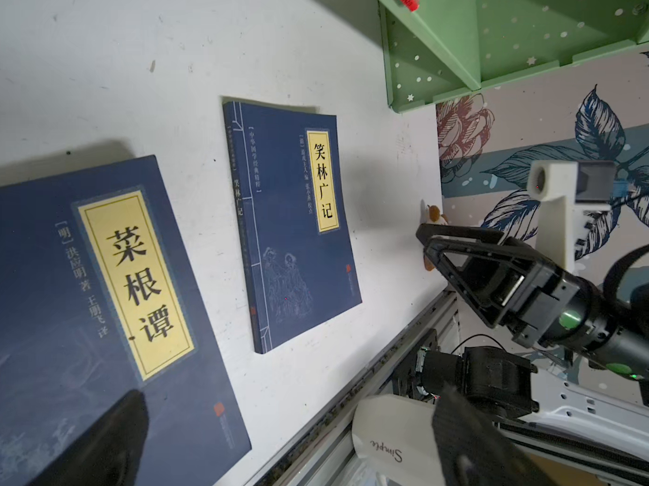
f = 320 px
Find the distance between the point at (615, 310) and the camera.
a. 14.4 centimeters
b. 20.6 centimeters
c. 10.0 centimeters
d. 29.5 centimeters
d. 29.5 centimeters
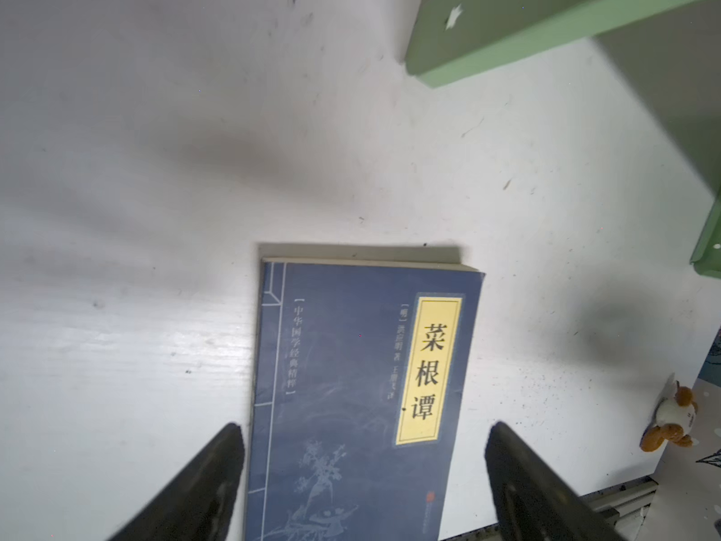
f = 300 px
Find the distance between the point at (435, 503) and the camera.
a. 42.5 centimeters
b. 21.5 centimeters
b. 21.5 centimeters
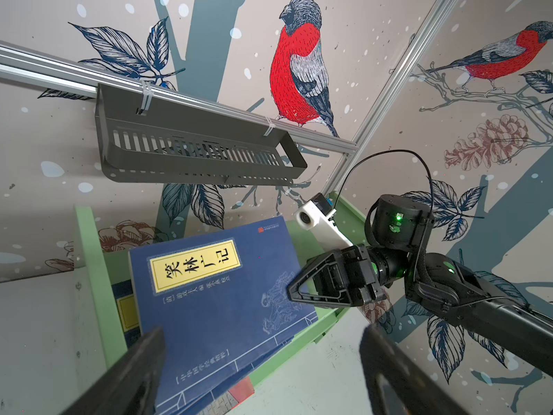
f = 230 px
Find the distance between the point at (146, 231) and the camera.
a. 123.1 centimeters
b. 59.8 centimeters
b. 59.8 centimeters
